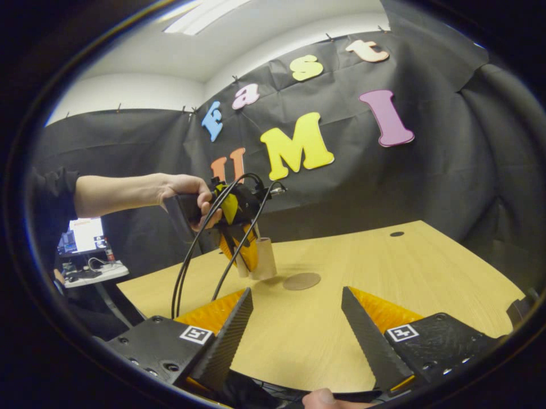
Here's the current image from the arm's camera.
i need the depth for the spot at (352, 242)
59.4 centimetres

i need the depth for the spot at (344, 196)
71.9 centimetres

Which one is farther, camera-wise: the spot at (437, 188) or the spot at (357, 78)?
the spot at (357, 78)

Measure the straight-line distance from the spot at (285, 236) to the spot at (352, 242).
38.7 centimetres

